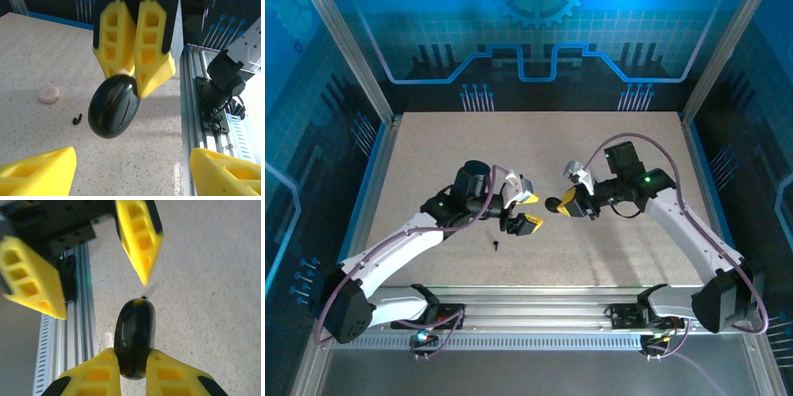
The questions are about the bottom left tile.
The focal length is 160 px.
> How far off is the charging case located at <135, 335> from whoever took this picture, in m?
0.081
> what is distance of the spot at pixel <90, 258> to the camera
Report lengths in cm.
53.3
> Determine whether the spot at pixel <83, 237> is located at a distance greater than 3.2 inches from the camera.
Yes
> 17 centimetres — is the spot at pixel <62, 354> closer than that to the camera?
No
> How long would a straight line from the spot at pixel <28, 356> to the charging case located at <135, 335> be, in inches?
17.8
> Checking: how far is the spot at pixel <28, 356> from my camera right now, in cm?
41.6
